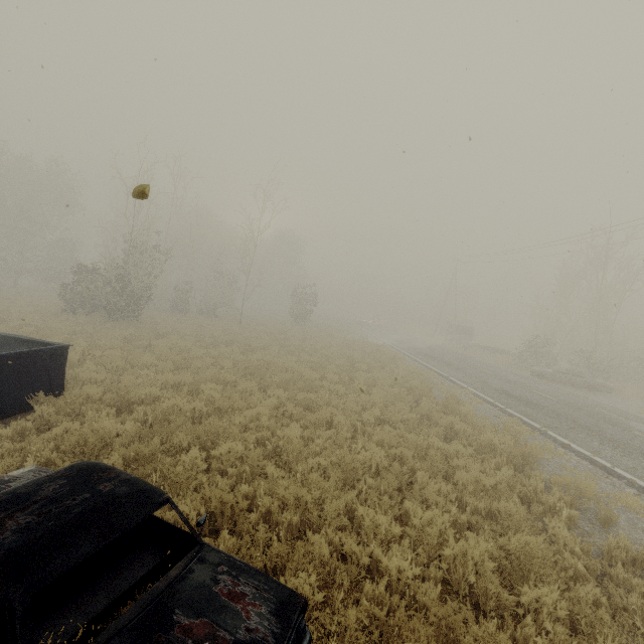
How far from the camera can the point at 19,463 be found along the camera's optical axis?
5203 mm

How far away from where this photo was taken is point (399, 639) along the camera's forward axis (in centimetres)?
307

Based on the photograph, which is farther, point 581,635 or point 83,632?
point 581,635

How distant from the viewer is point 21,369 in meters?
7.31

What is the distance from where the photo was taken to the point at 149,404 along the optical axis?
9000 mm

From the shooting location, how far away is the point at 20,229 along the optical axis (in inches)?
1129

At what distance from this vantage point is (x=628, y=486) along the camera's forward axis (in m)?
7.52

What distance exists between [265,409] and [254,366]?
4.54m

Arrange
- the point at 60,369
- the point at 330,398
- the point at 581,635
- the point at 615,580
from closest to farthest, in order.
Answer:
the point at 581,635 → the point at 615,580 → the point at 60,369 → the point at 330,398

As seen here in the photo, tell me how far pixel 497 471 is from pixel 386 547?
3350 mm

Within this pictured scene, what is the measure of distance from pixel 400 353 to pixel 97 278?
2201cm

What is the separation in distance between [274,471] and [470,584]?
330cm

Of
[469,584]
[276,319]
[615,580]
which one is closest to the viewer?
[469,584]

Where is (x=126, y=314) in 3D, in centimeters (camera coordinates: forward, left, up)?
(2042, 1241, 48)

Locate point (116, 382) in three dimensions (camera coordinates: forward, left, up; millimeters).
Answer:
(9219, 5891, -1743)

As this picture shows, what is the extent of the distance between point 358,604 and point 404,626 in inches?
40.8

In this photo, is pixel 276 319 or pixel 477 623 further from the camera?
pixel 276 319

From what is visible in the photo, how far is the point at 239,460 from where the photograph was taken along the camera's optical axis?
6199 mm

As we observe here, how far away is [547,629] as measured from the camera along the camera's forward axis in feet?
11.7

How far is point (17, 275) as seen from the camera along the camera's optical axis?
32812 mm

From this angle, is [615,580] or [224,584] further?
[615,580]
